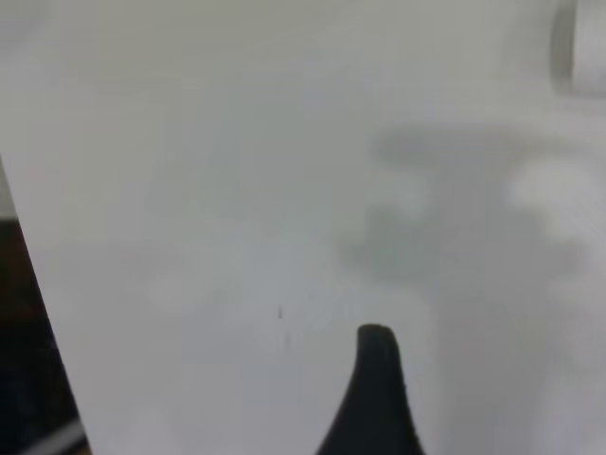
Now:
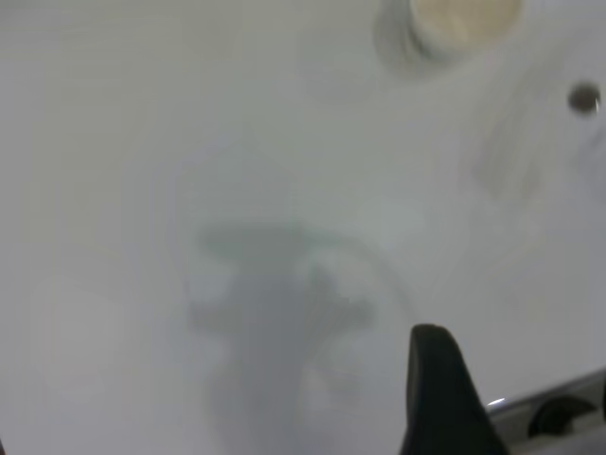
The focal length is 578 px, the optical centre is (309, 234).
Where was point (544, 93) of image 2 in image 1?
out of view
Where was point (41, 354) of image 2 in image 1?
[127, 367]
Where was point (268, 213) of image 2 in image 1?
[379, 230]
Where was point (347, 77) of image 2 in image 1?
[500, 47]
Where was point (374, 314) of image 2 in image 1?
[515, 373]
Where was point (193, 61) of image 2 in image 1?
[296, 31]
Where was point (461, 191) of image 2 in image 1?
out of view
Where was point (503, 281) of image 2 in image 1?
out of view
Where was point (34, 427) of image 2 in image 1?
[120, 442]
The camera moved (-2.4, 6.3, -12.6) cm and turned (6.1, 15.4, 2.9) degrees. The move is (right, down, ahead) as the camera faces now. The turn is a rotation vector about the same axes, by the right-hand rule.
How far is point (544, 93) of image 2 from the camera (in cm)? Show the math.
Match in image 1: out of view, so can't triangulate
Estimated depth ≈ 55.1 cm
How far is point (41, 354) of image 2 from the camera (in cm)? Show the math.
Match in image 1: (127, 367)
Lens distortion: small
With the camera's turn undone = (127, 367) rotated by (-6.1, -15.4, -2.9) degrees = (-65, 473)
Disparity in y = 473 − 354 = 119 px
Pixels from centre = 473 − 234 = 239 px
Depth = (focal length × move down − pixels from centre × move ahead) ÷ disparity = (578 × 6.3 − 239 × (-12.6)) ÷ 119 = (3641.4 − (-3011.4)) ÷ 119 = 6652.8 ÷ 119 = 55.9 cm
